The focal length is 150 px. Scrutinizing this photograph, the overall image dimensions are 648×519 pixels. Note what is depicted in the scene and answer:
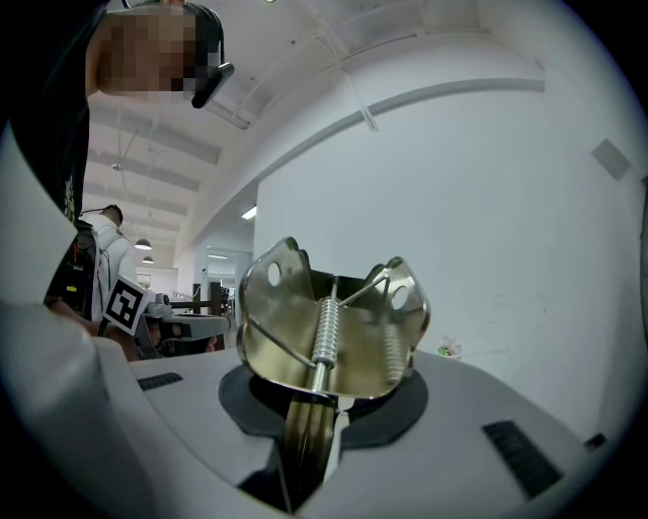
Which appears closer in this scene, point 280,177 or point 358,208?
point 358,208

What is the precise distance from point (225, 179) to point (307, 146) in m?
1.550

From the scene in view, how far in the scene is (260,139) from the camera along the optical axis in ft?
4.428

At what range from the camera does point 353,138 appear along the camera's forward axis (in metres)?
0.758

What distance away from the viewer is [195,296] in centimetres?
240.2

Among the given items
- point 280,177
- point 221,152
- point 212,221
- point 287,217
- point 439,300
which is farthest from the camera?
point 221,152

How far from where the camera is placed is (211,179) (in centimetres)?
239.7

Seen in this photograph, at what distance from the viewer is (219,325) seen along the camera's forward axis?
0.643 ft

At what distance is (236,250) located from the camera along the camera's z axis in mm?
4439

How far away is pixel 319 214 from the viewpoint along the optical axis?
2.679 ft

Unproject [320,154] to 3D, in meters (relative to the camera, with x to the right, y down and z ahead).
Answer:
(-0.029, -0.665, 0.882)

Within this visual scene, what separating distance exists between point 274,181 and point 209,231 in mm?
2006

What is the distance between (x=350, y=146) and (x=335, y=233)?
0.532 metres

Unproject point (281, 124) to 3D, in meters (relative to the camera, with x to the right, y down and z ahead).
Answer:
(-0.411, -1.272, 1.160)

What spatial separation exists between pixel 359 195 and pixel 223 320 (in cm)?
71.4

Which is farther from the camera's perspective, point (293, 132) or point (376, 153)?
point (293, 132)

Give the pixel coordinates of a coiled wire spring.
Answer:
[327, 329]

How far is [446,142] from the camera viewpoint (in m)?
0.481
